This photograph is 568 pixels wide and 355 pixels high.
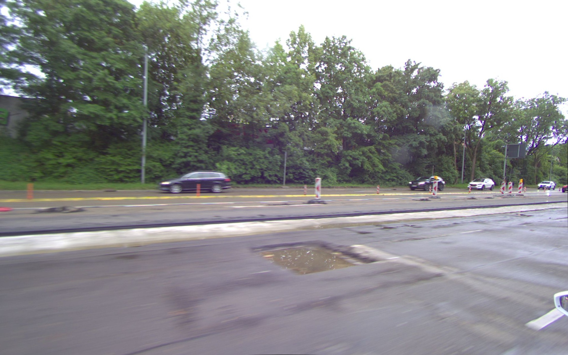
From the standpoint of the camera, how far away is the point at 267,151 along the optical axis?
28506 millimetres

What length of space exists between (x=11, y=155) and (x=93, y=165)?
177 inches

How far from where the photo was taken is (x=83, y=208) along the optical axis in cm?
979

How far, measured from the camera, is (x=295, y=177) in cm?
3049

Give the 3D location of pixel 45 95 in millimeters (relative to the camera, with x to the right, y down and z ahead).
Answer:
(-18210, -6105, 22045)

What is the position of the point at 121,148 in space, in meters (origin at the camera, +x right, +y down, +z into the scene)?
(-12.26, -2.25, 21.73)

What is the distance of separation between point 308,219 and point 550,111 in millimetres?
65599

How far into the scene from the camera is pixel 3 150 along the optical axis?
18.9 meters

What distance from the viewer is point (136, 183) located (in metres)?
20.6

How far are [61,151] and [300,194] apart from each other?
16459 mm

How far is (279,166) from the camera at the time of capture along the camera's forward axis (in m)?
28.3

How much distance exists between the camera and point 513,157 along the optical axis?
5884 cm

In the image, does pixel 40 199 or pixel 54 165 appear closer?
pixel 40 199

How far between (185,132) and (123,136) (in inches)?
402

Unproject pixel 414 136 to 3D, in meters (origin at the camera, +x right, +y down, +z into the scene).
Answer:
(16.24, -5.19, 36.73)

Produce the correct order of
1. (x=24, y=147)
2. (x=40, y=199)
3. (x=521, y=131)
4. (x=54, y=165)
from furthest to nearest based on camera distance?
1. (x=521, y=131)
2. (x=24, y=147)
3. (x=54, y=165)
4. (x=40, y=199)

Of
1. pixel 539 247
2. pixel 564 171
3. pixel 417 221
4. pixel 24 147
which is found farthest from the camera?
pixel 564 171

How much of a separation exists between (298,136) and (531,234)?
21234mm

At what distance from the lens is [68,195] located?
14242 millimetres

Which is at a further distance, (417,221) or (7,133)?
(7,133)

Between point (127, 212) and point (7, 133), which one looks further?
point (7, 133)

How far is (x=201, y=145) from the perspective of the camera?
22865mm

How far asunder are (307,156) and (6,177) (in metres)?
23.2
